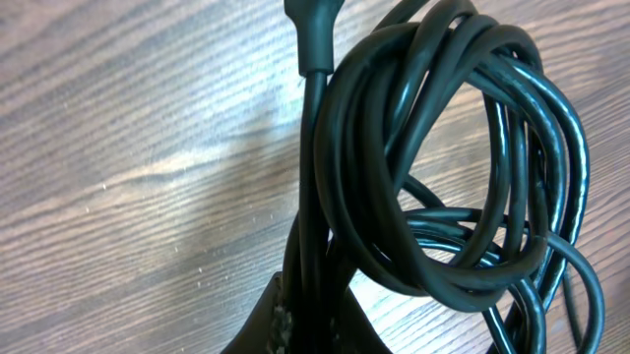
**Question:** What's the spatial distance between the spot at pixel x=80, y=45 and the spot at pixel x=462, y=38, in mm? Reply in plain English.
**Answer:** roughly 243 mm

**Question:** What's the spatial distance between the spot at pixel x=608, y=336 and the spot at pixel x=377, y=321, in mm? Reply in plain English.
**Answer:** roughly 223 mm

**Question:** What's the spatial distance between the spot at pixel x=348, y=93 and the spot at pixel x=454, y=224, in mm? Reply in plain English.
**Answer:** roughly 49 mm

